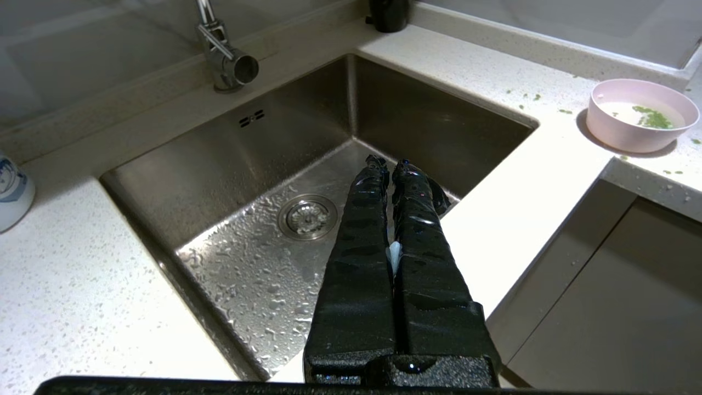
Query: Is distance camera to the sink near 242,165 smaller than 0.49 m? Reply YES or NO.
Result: NO.
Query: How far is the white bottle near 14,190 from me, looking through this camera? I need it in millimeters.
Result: Roughly 408 mm.
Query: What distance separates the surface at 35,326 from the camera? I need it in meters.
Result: Roughly 0.328 m.
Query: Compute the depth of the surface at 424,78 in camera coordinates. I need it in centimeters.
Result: Roughly 63.2 cm.
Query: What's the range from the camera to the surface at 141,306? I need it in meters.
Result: Roughly 0.338 m.
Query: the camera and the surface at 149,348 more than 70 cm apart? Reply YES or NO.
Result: NO.
